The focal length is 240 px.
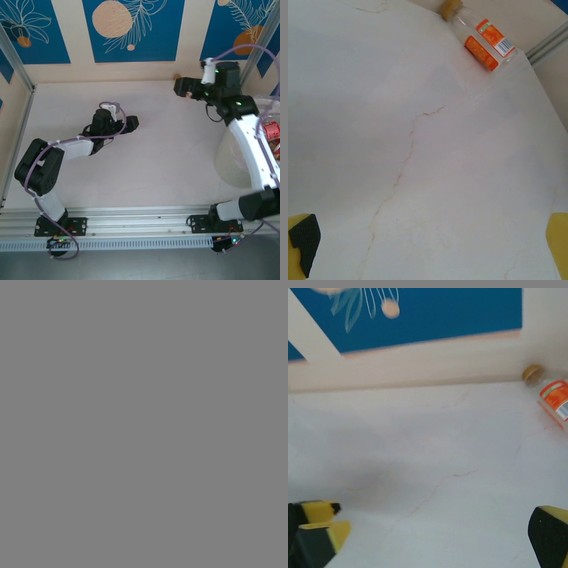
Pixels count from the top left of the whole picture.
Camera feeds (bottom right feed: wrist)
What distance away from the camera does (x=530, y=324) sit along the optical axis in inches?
16.75

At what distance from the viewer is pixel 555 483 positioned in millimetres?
409

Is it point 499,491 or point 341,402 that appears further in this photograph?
point 341,402

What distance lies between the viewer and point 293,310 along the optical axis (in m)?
0.494

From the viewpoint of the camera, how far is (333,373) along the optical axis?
662 millimetres

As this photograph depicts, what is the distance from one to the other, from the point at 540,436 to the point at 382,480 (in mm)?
325

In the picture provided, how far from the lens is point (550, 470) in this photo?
0.423 m

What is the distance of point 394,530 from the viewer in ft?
1.461

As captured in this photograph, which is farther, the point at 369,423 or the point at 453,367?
the point at 369,423

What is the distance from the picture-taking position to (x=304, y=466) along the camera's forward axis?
0.601 m

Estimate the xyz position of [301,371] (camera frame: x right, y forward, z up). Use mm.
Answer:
(-378, 687, 169)

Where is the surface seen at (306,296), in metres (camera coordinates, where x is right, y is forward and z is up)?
(-0.242, 0.457, 0.263)

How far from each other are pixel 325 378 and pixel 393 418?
0.884 ft

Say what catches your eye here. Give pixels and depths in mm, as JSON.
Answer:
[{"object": "back wall", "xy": [416, 361], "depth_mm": 557}]

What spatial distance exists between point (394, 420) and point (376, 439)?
0.219 feet

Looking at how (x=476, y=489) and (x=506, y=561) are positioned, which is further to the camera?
(x=476, y=489)

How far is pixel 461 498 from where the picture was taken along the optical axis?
0.442 meters

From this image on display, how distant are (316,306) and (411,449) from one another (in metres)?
0.358
